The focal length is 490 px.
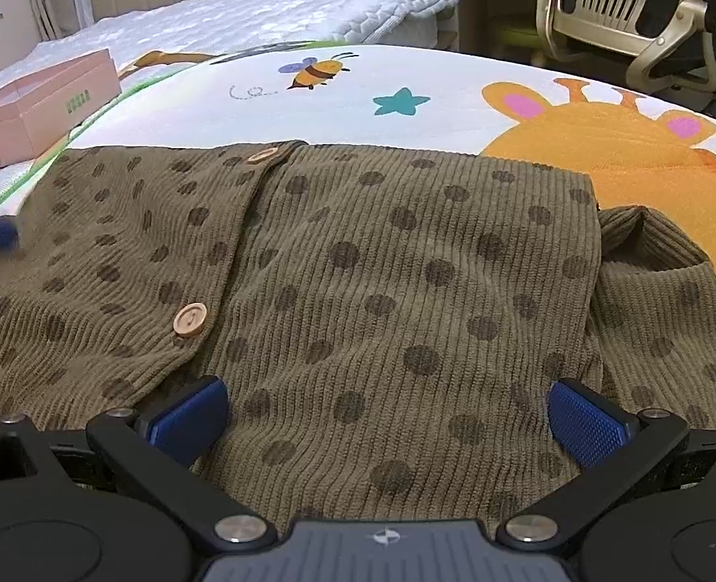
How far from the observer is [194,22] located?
0.932 m

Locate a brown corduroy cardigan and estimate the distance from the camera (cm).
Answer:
[380,283], 15.5 cm

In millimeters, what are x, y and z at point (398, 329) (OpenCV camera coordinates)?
(12, 11, 143)

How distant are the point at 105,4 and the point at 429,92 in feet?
6.111

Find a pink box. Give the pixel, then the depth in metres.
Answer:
(35, 110), 0.401 metres

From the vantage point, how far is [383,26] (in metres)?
0.766

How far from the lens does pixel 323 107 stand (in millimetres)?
370

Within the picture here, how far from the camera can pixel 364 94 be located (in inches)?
14.76

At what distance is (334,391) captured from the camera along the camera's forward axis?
13.2 cm

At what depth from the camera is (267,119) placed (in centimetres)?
36.5

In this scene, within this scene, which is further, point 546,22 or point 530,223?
point 546,22

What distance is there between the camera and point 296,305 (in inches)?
6.06

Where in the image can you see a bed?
[247,12]

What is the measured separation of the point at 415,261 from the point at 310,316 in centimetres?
3.9

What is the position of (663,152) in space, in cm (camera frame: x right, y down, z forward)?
(19.3, -8.7, 26.1)

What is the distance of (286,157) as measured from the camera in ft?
0.686

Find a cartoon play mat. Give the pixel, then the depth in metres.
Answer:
[611, 137], 0.278 metres

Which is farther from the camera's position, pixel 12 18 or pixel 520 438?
pixel 12 18

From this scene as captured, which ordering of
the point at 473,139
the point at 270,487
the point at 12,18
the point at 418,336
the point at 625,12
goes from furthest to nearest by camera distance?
the point at 12,18, the point at 625,12, the point at 473,139, the point at 418,336, the point at 270,487

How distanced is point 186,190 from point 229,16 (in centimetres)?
92.0

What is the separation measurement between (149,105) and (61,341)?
1.173 ft
